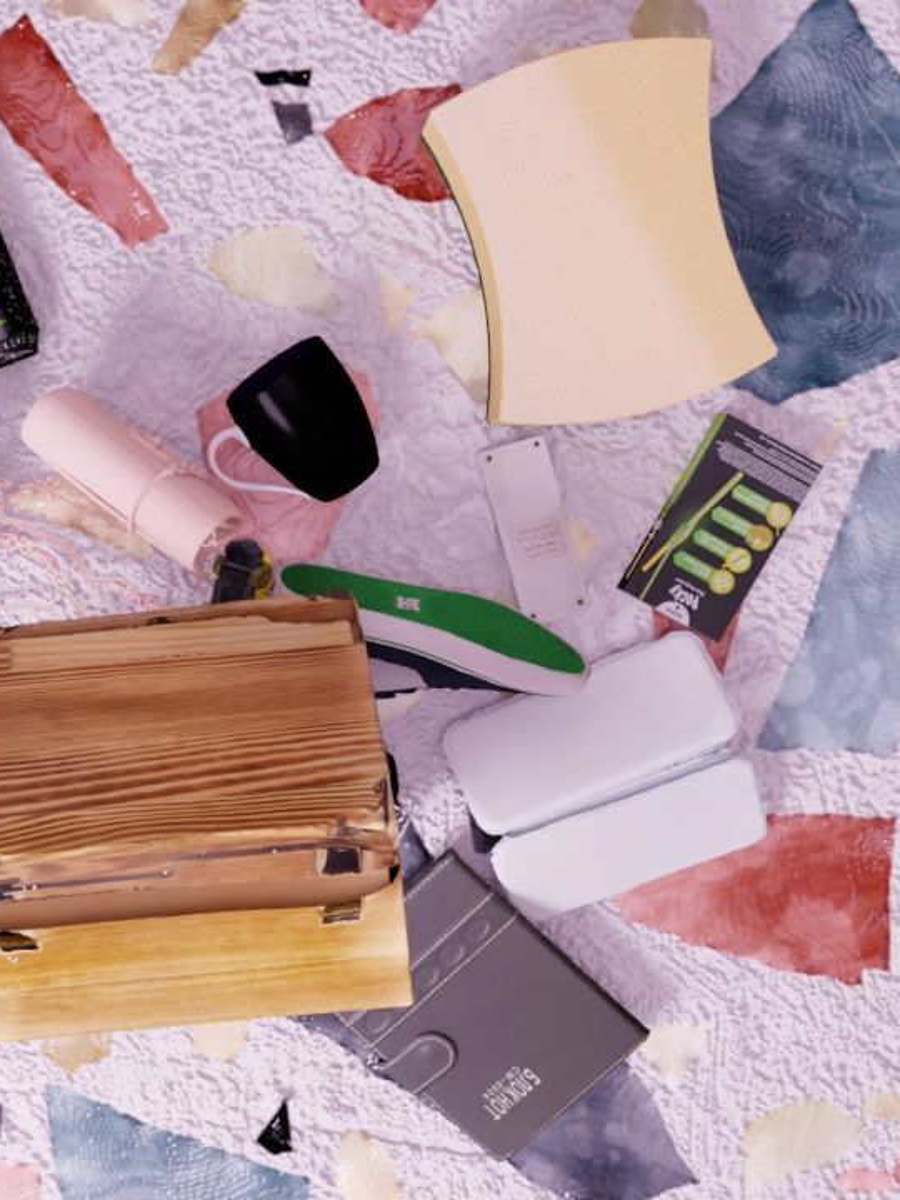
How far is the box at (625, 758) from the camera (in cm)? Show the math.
Edges: (475, 828), (737, 721)
Real size across the line of sight ≈ 20.8 cm
Size in the image = √((737 − 475)² + (828 − 721)²) = 283 px
Focal length ≈ 1530 px
Depth = focal length × real size ÷ size in the image = 1530 × 20.8 ÷ 283 = 112.5 cm
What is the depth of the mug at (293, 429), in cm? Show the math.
Edges: (264, 363), (355, 490)
Real size across the line of sight ≈ 11.1 cm
Size in the image = √((355 − 264)² + (490 − 363)²) = 156 px
Depth = focal length × real size ÷ size in the image = 1530 × 11.1 ÷ 156 = 108.9 cm
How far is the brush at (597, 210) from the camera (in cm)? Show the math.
Edges: (556, 53), (634, 417)
Real size across the line of sight ≈ 26.2 cm
Size in the image = √((634 − 556)² + (417 − 53)²) = 372 px
Depth = focal length × real size ÷ size in the image = 1530 × 26.2 ÷ 372 = 107.8 cm
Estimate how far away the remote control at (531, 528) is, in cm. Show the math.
Edges: (511, 441), (556, 620)
Real size across the line of sight ≈ 13.7 cm
Size in the image = √((556 − 511)² + (620 − 441)²) = 185 px
Depth = focal length × real size ÷ size in the image = 1530 × 13.7 ÷ 185 = 113.3 cm
